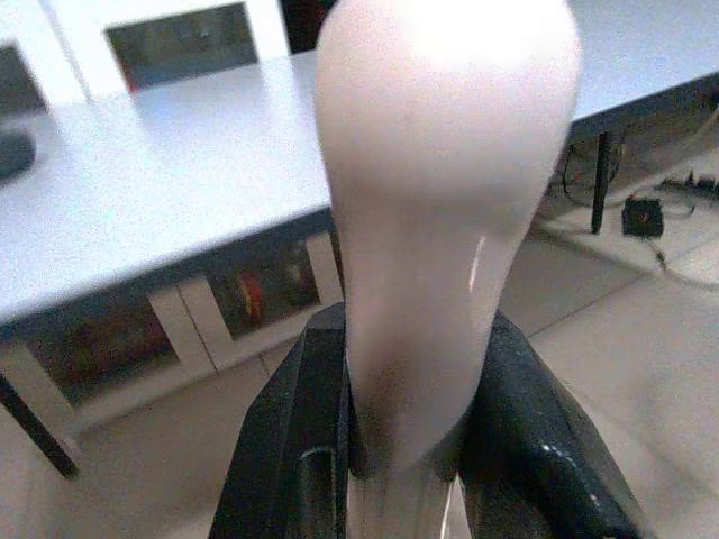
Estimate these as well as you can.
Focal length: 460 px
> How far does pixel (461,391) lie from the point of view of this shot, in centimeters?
6.4 centimeters from the camera.
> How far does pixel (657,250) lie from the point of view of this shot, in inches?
Close to 47.7 inches.
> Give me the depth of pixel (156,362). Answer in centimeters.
Roughly 99.1 centimeters.
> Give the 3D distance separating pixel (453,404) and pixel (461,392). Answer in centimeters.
About 0.2 centimeters.
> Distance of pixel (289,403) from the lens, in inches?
Approximately 2.4 inches.
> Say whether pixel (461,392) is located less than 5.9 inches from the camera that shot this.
Yep
